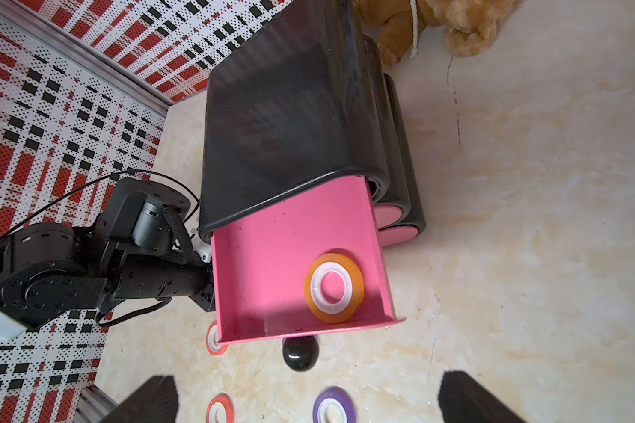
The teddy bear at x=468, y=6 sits 412 mm from the gripper's fingertips.
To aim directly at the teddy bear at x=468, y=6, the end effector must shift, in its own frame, up.
